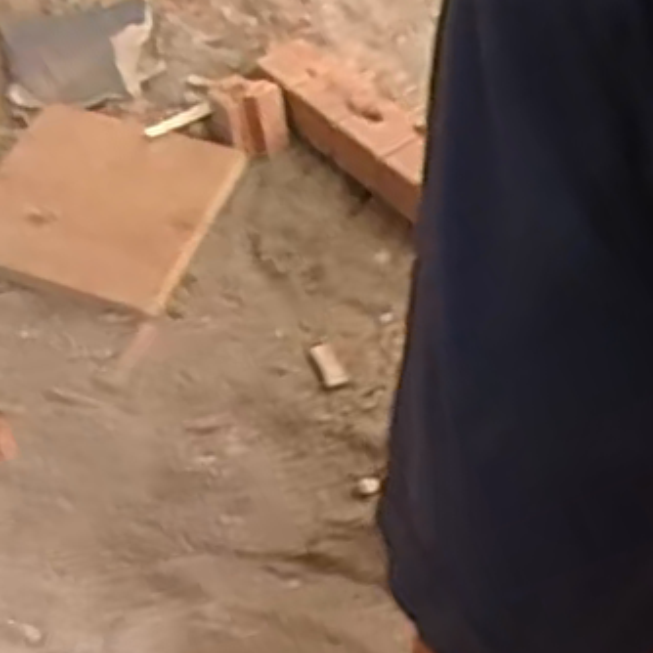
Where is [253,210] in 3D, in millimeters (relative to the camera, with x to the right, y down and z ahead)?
(-43, -68, 752)

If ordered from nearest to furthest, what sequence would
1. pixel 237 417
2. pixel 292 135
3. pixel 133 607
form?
pixel 133 607 < pixel 237 417 < pixel 292 135

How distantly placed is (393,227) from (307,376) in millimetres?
118

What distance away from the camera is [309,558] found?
61.2 centimetres

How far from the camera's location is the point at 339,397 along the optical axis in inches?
26.17

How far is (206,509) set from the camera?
632mm

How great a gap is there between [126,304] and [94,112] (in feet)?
0.487

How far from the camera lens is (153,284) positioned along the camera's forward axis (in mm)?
717

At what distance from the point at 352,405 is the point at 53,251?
20.1 cm

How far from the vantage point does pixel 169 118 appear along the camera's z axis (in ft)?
2.582

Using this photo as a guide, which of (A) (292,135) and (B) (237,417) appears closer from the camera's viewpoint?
(B) (237,417)

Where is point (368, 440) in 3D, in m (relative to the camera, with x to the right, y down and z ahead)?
(0.022, 0.060, 0.643)

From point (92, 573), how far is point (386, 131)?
306 millimetres

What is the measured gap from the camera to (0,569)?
0.617 m

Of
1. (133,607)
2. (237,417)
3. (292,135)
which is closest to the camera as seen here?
(133,607)

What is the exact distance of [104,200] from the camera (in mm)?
747

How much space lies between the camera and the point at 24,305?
0.714 metres

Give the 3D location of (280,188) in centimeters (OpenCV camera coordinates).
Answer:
(-2.7, -8.1, 75.5)

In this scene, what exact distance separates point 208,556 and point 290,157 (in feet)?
0.850

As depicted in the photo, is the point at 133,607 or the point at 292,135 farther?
the point at 292,135

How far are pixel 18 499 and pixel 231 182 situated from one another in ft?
0.750

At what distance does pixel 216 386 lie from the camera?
683mm
